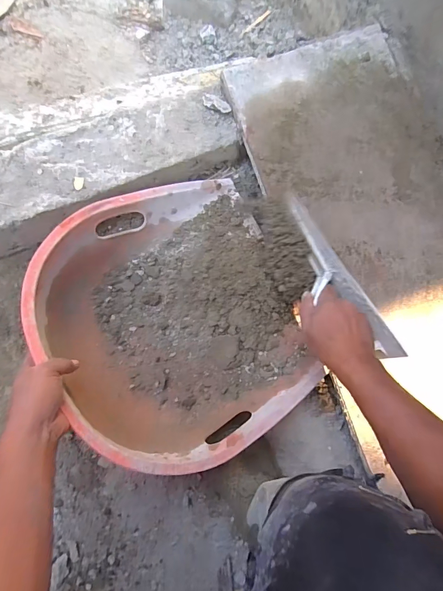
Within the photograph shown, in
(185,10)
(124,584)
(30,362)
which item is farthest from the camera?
(185,10)

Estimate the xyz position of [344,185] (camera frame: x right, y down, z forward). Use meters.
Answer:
(0.211, -0.188, 0.619)

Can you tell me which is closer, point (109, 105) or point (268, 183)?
point (268, 183)

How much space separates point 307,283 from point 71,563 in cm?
61.6

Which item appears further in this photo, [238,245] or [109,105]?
[109,105]

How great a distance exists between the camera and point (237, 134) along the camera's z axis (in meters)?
0.635

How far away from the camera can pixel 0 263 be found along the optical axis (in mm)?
664

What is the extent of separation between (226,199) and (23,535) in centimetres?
55.1

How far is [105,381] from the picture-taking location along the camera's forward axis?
0.590 m

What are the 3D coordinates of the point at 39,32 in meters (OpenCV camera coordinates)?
(-0.481, -0.696, 0.954)

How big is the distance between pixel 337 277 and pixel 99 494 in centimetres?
55.2

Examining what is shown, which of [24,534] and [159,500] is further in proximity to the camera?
[159,500]

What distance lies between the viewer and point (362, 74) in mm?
638

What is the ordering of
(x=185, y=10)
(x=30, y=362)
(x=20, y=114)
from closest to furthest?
(x=30, y=362) < (x=20, y=114) < (x=185, y=10)

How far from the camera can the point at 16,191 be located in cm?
59.8

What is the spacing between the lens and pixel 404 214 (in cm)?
62.0

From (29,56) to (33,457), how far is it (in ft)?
3.236

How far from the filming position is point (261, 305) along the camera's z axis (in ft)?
2.041

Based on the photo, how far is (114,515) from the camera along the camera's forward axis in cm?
63.3

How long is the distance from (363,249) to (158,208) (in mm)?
357

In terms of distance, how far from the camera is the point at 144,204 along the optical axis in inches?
24.23

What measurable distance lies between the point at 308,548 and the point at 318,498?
1.33 inches

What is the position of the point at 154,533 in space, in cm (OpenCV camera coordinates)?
(-11.8, 41.5, 63.0)
